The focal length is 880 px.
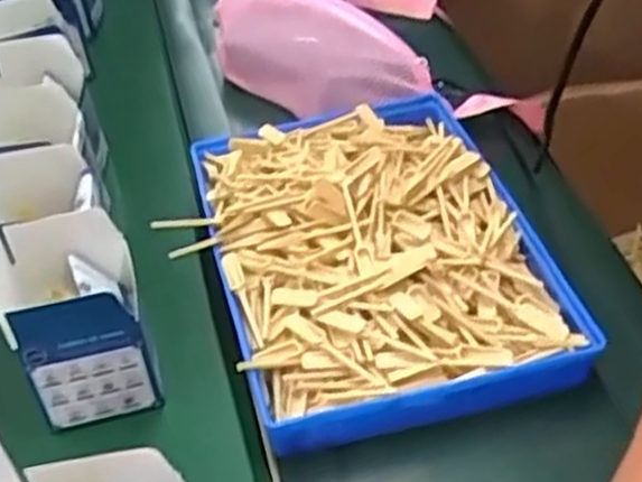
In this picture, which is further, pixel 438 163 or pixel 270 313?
pixel 438 163

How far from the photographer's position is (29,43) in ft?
2.570

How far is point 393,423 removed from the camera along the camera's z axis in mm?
582

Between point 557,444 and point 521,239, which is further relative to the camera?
point 521,239

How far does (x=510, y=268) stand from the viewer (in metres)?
0.632

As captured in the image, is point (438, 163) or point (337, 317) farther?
point (438, 163)

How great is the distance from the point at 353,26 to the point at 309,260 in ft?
1.004

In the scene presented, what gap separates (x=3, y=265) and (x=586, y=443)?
1.332 feet

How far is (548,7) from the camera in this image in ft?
4.152

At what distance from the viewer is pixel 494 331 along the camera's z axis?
604mm

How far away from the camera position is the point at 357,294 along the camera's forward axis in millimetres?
619

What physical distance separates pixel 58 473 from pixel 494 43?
96.7 centimetres

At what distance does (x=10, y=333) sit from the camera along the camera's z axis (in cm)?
54.1

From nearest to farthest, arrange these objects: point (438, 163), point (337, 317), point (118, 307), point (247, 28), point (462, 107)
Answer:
point (118, 307) < point (337, 317) < point (438, 163) < point (462, 107) < point (247, 28)

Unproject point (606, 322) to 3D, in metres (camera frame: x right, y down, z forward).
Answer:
(0.270, 0.077, 0.842)

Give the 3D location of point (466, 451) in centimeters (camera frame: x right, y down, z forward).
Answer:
(9.5, 13.7, 57.6)

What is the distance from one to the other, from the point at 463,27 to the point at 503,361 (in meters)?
0.755

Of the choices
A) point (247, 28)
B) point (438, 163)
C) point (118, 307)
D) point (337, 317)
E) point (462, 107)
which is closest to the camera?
point (118, 307)

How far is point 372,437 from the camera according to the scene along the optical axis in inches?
22.91

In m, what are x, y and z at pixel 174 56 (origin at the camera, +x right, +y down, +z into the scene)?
(-0.153, -0.192, 0.907)

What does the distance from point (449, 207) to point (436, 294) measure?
90mm

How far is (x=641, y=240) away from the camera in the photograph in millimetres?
1345

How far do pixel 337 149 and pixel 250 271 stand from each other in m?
0.145
